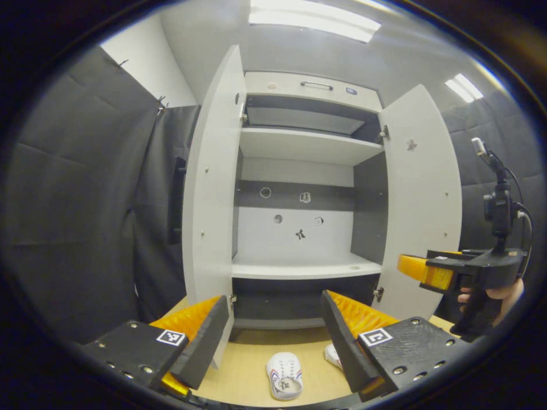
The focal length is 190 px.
Query: From this vantage point, how far off is point (293, 247)? (in inches)
Result: Somewhere near 28.5 inches.
Query: Is the distance from the camera to point (351, 192) smaller than the distance from the camera to point (408, 139)? (Y/N)
Result: N
Query: Distance of point (347, 308) from the lens? (in inches)
Result: Somewhere near 4.2 inches.
Query: Less than 60 inches between the lens and point (363, 209)? (Y/N)
Result: Y
Query: Point (150, 188) is how far from the camera? (in inches)
Result: The camera is 29.9 inches from point (150, 188).
Query: From the camera, how far is point (299, 155)? (in inches)
Result: Roughly 26.9 inches.
